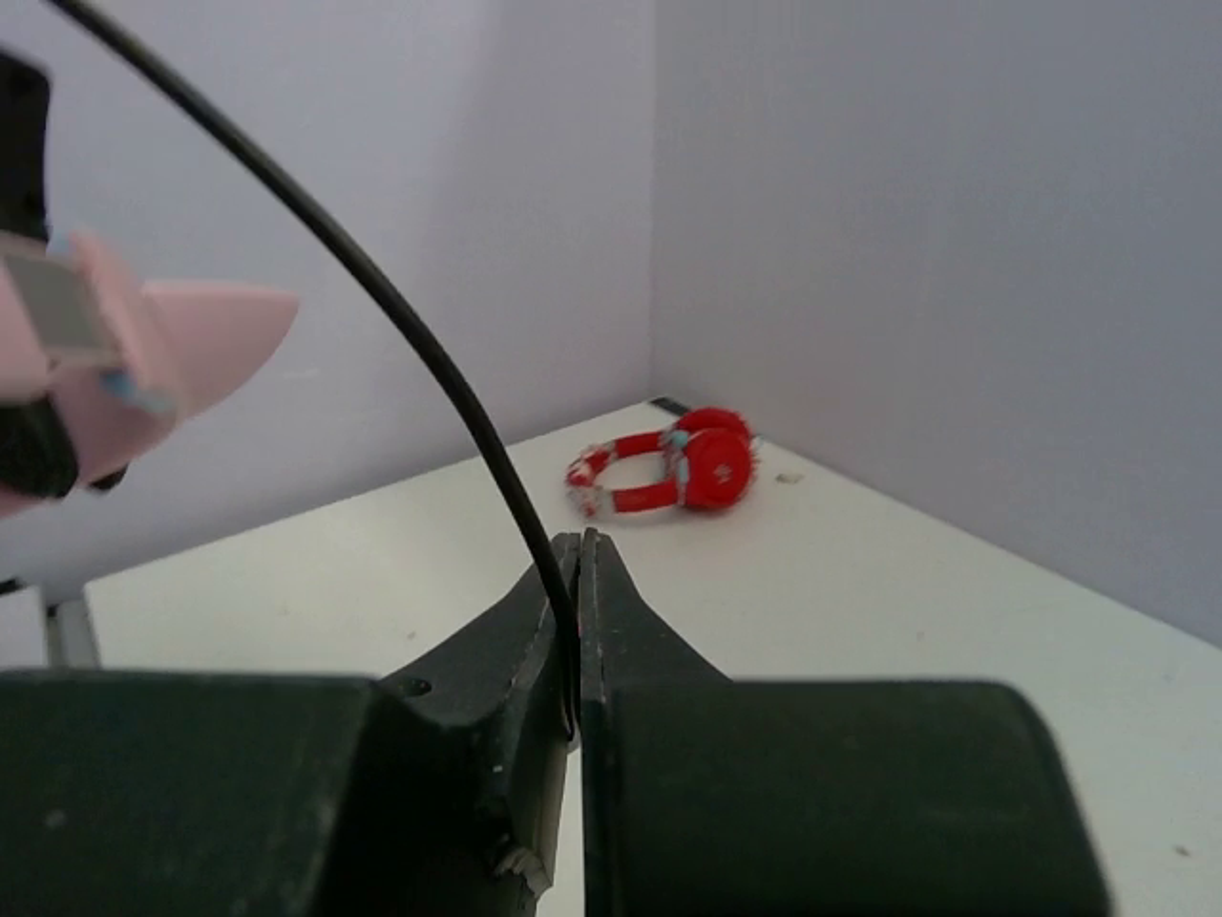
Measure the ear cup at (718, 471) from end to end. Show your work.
True span: about 8.1 cm
Opposite edges: (718, 428), (718, 509)
Span in pixels = 509 - 428 = 81 px
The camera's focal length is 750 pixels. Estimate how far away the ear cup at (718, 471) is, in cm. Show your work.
Depth = focal length * true span / span in pixels = 750 * 8.1 / 81 = 75.0 cm
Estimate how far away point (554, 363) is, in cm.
94.6
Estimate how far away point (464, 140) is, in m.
0.77
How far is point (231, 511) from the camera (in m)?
0.76
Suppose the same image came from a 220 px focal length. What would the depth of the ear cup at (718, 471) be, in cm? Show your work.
Depth = focal length * true span / span in pixels = 220 * 8.1 / 81 = 22.0 cm
